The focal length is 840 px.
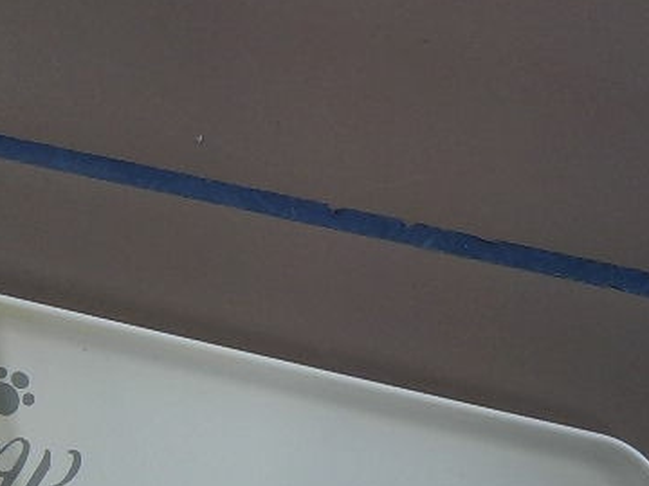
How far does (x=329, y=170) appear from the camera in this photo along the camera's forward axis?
35.3 centimetres

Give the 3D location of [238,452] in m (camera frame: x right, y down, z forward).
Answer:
(-0.035, 0.085, 0.336)

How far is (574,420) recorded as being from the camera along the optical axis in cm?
33.2

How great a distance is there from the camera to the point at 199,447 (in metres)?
0.337

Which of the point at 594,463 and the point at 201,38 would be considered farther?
the point at 201,38

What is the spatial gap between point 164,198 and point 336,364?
10.0 cm

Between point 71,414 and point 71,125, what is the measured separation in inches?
4.81

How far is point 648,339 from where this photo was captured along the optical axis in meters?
0.336

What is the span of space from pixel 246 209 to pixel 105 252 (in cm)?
6.2

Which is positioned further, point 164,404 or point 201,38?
point 201,38

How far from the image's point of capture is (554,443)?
327mm

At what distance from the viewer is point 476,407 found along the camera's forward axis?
1.079 feet

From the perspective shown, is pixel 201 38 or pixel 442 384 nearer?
pixel 442 384

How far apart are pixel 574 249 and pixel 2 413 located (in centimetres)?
24.4

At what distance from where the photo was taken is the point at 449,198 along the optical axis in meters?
0.349

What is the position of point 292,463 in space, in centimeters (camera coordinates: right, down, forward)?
(-1.3, 8.9, 33.4)

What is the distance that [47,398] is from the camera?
0.343 metres

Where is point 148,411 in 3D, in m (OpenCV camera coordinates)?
(-0.072, 0.069, 0.340)

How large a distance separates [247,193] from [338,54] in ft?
0.231

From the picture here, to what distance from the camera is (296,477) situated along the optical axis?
333 mm

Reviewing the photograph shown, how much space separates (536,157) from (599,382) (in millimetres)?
96
